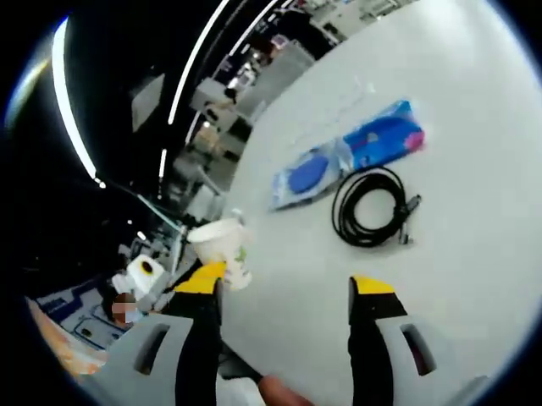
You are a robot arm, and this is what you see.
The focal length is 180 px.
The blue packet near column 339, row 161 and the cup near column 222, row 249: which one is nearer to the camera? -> The cup.
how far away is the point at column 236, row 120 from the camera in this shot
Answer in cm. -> Roughly 307.8 cm.
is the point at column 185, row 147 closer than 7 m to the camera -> Yes.
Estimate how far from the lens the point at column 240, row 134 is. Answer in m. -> Roughly 3.352 m.
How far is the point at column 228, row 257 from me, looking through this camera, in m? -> Roughly 0.191 m.
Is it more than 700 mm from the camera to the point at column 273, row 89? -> Yes.
